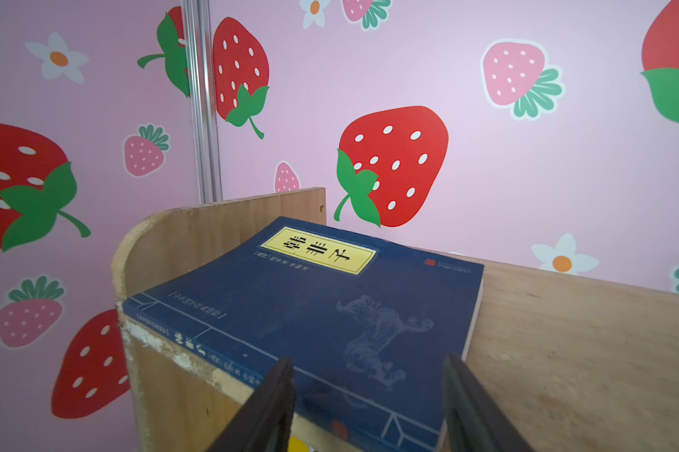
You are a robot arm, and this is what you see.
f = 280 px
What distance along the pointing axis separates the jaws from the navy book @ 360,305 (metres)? 0.056 metres.
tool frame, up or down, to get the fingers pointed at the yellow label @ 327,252 Down.
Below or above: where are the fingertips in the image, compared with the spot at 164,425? Above.
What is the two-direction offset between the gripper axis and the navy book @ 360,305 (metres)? Left by 0.003 metres and down by 0.025 metres.
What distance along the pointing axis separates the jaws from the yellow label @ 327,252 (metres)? 0.119 metres.
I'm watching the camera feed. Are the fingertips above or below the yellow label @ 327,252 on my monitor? Below.
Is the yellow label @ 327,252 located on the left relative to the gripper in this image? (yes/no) Yes
